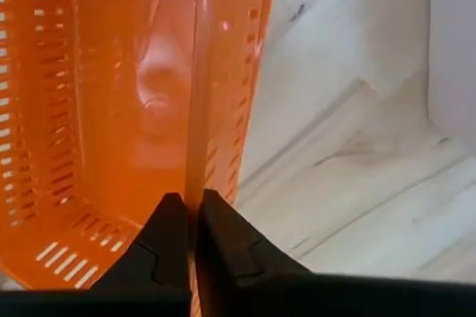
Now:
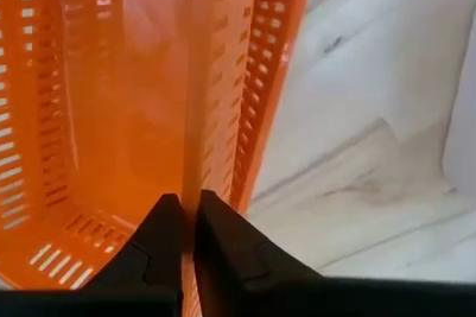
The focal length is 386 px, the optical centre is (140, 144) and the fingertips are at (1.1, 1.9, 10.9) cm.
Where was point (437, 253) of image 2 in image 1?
[439, 206]
